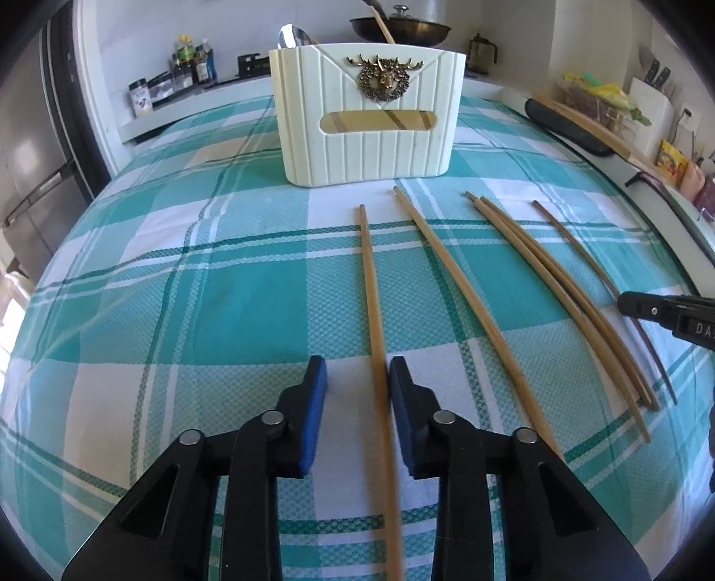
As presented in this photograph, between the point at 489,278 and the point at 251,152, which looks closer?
the point at 489,278

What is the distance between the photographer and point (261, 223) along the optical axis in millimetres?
195

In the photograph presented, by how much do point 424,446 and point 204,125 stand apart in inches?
23.43

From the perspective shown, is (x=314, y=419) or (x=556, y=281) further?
(x=556, y=281)

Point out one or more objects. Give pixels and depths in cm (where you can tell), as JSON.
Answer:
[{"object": "white caddy", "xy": [366, 121], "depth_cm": 18.4}, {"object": "checked cloth", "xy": [179, 290], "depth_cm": 15.6}, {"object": "spoon", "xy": [290, 37]}]

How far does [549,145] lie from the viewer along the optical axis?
354mm

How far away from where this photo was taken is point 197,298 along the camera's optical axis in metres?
0.153

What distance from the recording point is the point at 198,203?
0.724ft

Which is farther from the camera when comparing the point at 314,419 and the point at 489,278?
the point at 489,278

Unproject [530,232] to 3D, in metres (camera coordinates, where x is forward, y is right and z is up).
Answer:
(0.192, 0.146, 0.053)

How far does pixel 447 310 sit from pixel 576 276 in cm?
12.5

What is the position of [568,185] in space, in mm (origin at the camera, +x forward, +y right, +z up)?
(257, 278, 143)

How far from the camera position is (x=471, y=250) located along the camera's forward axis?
17.6cm

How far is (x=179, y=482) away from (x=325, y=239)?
16.2cm

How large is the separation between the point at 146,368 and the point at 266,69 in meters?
0.849

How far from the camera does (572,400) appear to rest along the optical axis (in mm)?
108

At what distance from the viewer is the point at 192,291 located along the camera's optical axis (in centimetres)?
15.6

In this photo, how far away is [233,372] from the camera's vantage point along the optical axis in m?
0.125
